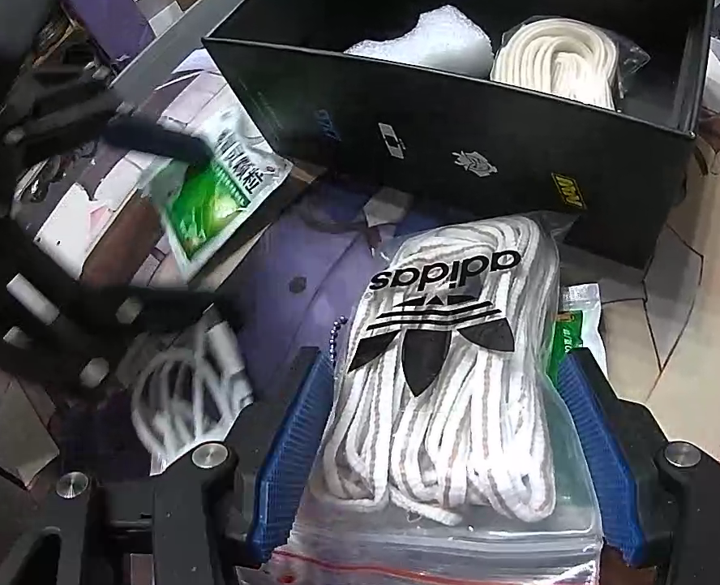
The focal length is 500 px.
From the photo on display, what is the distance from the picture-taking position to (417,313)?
120 mm

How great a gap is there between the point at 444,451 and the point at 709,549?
0.180 feet

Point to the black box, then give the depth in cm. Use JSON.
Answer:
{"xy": [470, 153], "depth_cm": 14.9}

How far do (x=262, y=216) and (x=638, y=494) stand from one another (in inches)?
7.40

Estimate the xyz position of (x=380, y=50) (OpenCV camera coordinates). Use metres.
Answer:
(0.007, -0.108, 0.205)

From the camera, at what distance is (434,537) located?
0.094m

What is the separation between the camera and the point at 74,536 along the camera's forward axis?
2.37 inches

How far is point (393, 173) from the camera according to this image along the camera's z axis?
0.615ft

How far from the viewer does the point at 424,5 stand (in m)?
0.224

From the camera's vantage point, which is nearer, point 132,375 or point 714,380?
point 714,380

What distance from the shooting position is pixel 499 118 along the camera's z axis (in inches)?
4.97

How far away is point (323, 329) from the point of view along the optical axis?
18.7 centimetres

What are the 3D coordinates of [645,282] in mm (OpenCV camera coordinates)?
(99, -2, 153)

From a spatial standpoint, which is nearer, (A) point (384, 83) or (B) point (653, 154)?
(B) point (653, 154)

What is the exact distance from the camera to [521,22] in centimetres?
20.4

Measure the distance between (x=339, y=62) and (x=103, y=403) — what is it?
0.590 ft

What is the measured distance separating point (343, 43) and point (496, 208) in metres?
0.121

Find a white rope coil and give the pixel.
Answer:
(559, 64)

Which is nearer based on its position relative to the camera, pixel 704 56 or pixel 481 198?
pixel 704 56
